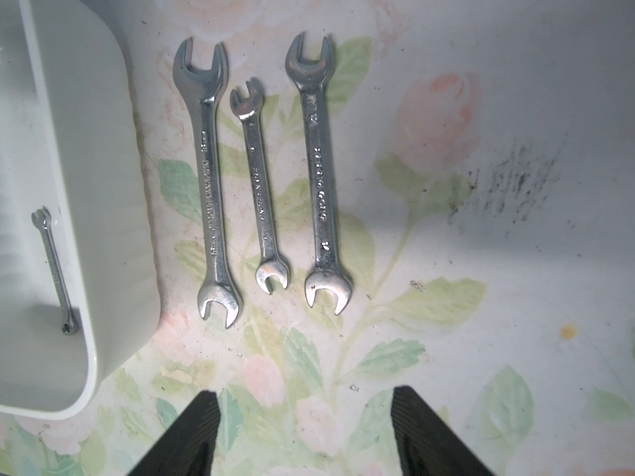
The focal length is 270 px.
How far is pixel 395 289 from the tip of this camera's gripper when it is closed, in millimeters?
95

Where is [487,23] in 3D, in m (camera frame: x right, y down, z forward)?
(0.083, -0.099, 0.142)

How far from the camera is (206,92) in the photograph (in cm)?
16.5

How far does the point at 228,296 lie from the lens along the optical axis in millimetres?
184

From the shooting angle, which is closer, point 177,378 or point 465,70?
point 465,70

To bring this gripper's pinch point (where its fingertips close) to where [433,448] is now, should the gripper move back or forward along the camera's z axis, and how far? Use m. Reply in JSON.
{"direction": "back", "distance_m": 0.026}

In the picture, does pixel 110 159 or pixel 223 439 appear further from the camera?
pixel 223 439

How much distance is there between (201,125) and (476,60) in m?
0.159

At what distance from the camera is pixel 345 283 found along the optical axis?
17.0cm

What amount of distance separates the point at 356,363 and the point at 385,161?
0.398 feet

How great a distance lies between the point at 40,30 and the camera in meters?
0.106

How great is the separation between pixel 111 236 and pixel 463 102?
0.202 metres

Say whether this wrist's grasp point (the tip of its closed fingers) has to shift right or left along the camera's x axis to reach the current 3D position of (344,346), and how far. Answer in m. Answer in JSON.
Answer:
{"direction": "right", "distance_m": 0.025}

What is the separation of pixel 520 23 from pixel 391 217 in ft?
0.341

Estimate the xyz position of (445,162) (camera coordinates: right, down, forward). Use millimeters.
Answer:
(69, -38, 154)

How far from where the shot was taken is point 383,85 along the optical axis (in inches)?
6.01

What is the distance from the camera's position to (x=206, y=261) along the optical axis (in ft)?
0.609

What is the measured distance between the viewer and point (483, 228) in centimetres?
15.6

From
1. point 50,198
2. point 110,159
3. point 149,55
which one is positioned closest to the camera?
point 110,159

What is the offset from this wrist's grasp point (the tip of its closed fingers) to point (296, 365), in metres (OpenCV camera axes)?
(-0.008, 0.031, 0.093)

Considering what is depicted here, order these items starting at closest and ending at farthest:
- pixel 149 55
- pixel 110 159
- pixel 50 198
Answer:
pixel 110 159, pixel 149 55, pixel 50 198

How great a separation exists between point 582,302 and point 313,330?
0.148 meters

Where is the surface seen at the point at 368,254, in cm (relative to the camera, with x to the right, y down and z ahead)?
(3.1, 1.0, 16.7)

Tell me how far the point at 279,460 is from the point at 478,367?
15.7cm

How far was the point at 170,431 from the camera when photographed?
6.9cm

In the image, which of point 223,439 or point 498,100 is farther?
point 223,439

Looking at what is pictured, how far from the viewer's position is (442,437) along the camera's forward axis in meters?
0.071
